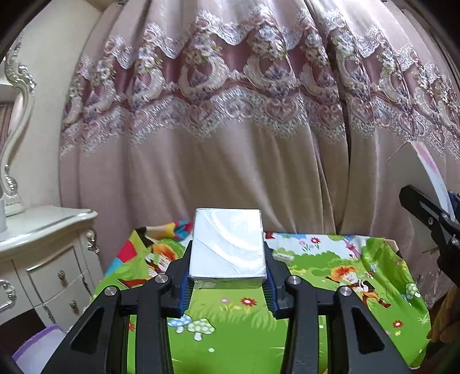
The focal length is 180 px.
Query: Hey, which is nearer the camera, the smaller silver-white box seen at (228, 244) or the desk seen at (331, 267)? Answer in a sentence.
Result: Between the smaller silver-white box seen at (228, 244) and the desk seen at (331, 267), the lens is nearest to the smaller silver-white box.
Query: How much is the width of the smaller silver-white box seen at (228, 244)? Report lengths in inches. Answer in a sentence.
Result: The real-world width of the smaller silver-white box seen at (228, 244) is close to 1.5 inches.
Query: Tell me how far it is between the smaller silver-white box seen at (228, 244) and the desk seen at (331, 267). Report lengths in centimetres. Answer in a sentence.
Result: Between the smaller silver-white box seen at (228, 244) and the desk seen at (331, 267), the distance is 58.5 centimetres.
